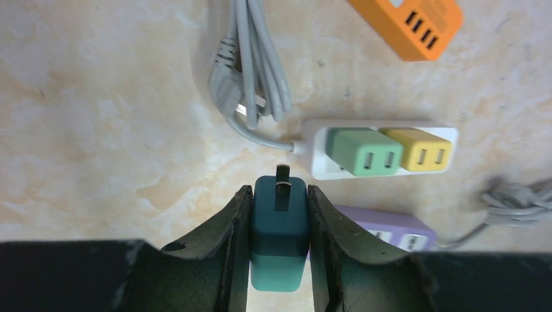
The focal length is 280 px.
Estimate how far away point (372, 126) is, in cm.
24.8
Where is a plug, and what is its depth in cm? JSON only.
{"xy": [280, 225], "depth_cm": 11.8}
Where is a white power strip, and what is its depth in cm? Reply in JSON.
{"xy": [327, 170], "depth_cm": 24.5}
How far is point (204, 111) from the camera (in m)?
0.23
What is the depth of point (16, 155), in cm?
19.9
